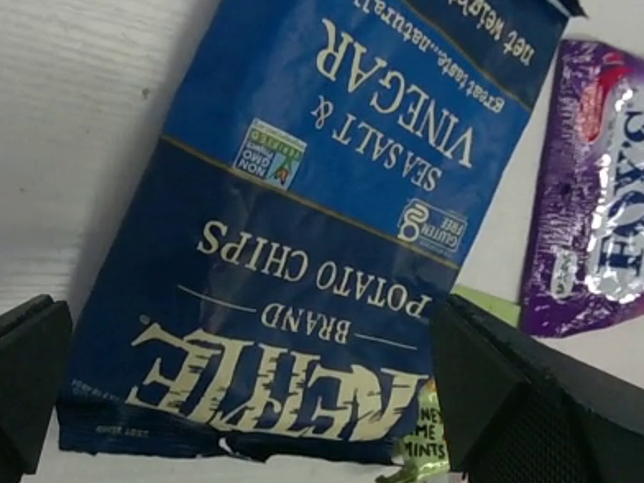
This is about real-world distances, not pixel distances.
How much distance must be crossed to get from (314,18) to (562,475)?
134mm

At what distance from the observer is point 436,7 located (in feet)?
0.673

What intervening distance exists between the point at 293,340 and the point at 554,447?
5.02 inches

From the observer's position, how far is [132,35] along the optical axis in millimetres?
184

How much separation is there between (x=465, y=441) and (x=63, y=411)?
12.0 centimetres

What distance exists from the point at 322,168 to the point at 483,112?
75 millimetres

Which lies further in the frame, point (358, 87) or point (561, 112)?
point (561, 112)

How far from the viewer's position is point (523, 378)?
10.2 centimetres

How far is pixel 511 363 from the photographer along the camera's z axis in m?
0.110

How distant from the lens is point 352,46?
18.9 centimetres

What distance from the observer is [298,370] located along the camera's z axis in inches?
8.41

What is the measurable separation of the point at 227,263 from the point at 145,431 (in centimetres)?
6.2

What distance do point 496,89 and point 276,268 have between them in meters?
0.108

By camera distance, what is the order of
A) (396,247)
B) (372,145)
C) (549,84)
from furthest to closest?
(549,84) > (396,247) > (372,145)

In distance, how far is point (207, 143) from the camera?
177 mm

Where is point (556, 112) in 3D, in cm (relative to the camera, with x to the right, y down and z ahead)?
(10.3, -5.7, 29.0)

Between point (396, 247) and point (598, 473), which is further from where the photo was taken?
point (396, 247)

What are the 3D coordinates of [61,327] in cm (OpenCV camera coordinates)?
(-5.8, 1.9, 14.0)

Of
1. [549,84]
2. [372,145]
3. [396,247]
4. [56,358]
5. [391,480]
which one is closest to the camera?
[56,358]

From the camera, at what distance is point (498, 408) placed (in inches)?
4.27

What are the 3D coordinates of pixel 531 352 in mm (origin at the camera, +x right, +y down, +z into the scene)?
(35, 19, 112)

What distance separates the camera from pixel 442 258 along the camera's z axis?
0.810 feet
